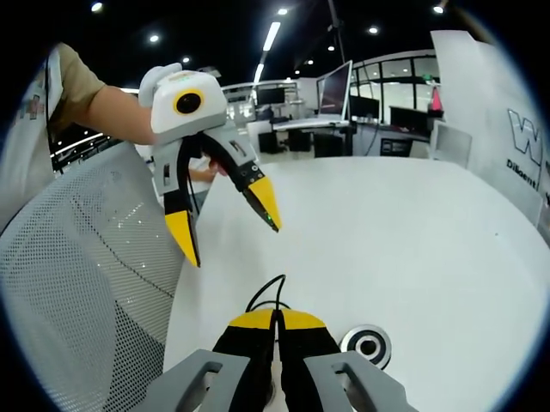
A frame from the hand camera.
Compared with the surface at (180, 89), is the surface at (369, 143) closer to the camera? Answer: No.
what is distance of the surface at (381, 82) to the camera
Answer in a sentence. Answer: The surface at (381, 82) sits 213.9 cm from the camera.
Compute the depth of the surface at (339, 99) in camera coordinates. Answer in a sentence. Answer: The depth of the surface at (339, 99) is 50.6 cm.
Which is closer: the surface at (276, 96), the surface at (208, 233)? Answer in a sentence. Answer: Looking at the surface at (276, 96) and the surface at (208, 233), what sits nearer the lens is the surface at (208, 233).
